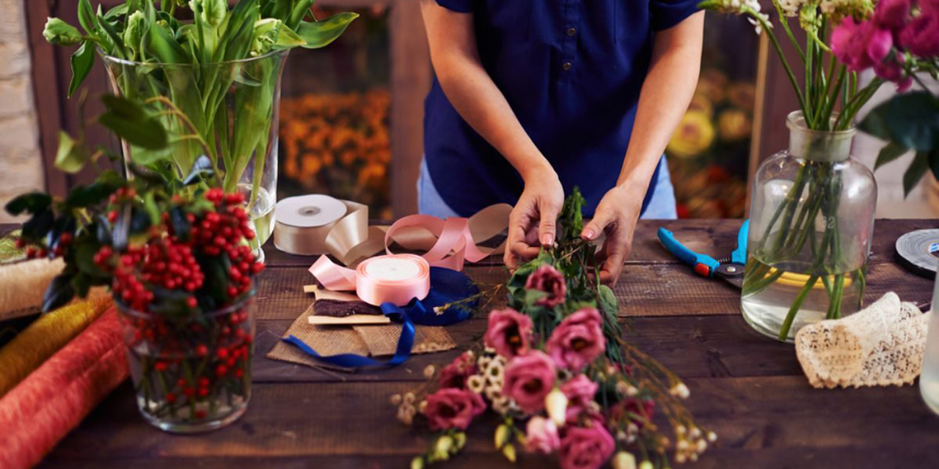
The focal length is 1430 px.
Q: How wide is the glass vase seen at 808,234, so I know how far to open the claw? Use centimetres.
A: 15.8 centimetres
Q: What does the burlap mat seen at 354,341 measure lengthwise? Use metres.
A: 0.248 metres
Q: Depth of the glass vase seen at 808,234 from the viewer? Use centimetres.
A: 186.5 centimetres
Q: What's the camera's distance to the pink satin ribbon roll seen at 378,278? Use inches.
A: 78.8 inches
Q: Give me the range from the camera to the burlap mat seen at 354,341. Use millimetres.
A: 1917 millimetres
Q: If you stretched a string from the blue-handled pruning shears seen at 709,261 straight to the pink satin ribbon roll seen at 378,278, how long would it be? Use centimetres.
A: 50.0 centimetres
